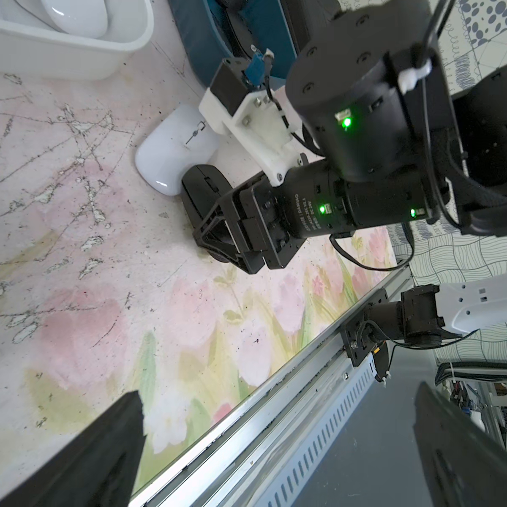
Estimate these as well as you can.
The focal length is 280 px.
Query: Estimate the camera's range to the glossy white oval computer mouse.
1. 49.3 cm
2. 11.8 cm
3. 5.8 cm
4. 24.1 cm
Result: 4
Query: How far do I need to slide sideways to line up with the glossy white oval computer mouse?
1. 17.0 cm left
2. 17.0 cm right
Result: 1
